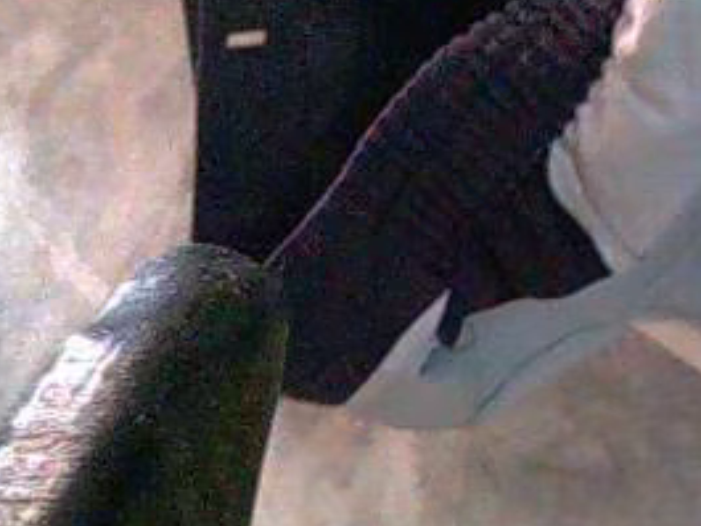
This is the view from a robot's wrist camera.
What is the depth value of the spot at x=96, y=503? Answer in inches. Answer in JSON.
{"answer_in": 2.6}
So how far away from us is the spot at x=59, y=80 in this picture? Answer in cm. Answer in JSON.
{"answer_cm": 102.6}
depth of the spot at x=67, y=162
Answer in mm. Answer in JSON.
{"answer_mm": 974}
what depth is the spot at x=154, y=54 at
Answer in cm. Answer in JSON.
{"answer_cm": 105.4}
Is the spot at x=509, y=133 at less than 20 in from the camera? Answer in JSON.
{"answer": true}
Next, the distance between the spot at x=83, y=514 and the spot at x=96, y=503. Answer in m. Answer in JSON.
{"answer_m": 0.001}
